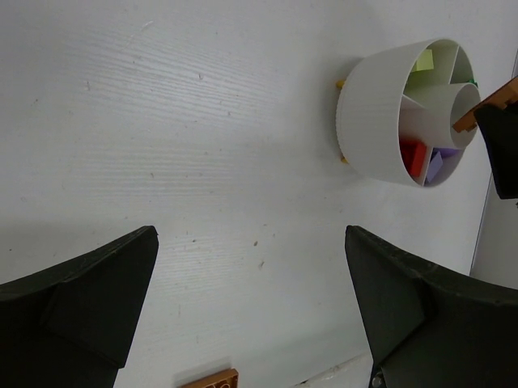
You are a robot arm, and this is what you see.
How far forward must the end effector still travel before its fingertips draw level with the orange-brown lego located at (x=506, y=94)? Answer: In the gripper's forward direction, the gap from the tips to the orange-brown lego located at (x=506, y=94) measures 13.6 centimeters.
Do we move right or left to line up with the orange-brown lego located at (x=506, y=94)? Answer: To grasp the orange-brown lego located at (x=506, y=94), the jaws have to slide right.
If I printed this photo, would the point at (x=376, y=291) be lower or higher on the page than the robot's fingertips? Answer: In the photo, the point at (x=376, y=291) appears lower than the robot's fingertips.
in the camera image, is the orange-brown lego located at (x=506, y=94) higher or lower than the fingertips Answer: The orange-brown lego located at (x=506, y=94) is higher in the camera image.
